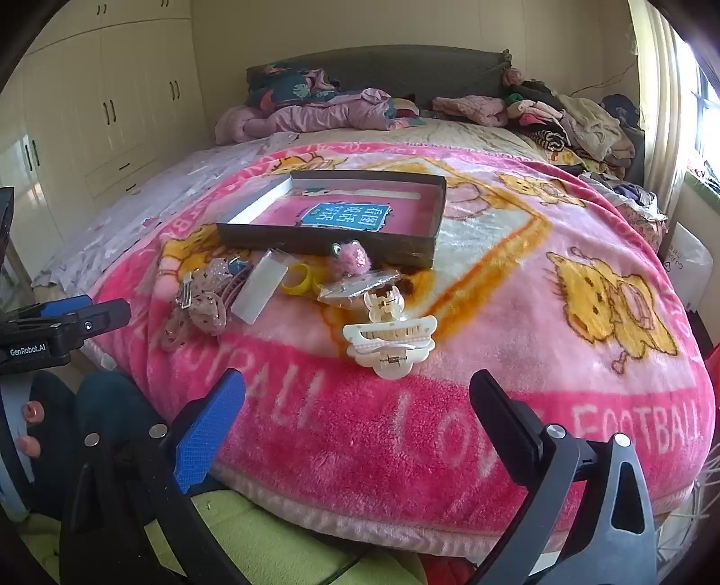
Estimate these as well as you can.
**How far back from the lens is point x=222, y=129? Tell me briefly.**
141.8 cm or so.

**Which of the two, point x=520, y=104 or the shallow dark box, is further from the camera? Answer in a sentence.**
Point x=520, y=104 sits farther back.

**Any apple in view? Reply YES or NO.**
NO

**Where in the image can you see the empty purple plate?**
The camera can't see the empty purple plate from here.

